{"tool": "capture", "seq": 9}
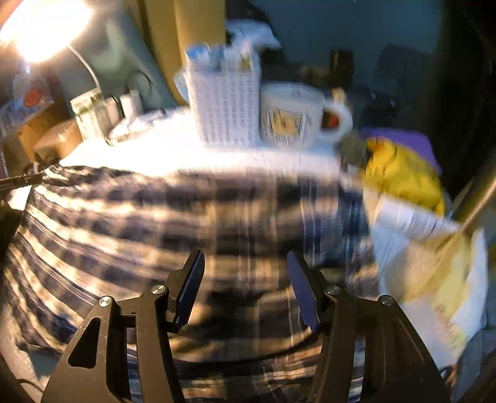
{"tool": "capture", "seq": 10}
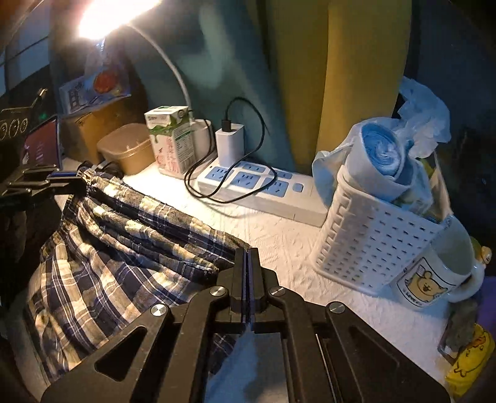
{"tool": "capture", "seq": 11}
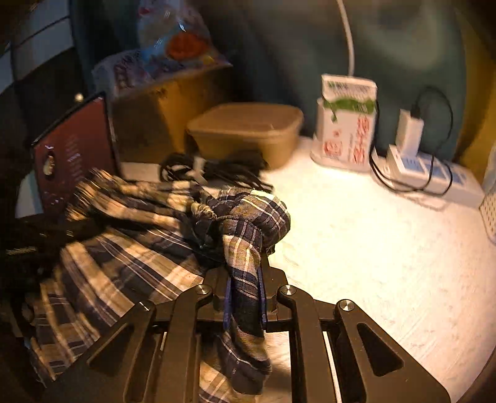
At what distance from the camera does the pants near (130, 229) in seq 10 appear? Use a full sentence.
The camera sees the pants near (130, 229) in seq 10 at a depth of 5.1 inches.
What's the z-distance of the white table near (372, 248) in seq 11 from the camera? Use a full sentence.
The picture puts the white table near (372, 248) in seq 11 at a depth of 5.5 inches.
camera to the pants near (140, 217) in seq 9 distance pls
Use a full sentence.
Along the camera's viewing axis, the pants near (140, 217) in seq 9 is 6.1 inches out.
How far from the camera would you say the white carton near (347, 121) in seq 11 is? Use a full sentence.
The z-distance from the camera to the white carton near (347, 121) in seq 11 is 7.1 inches.
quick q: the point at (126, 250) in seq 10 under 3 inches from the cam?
No
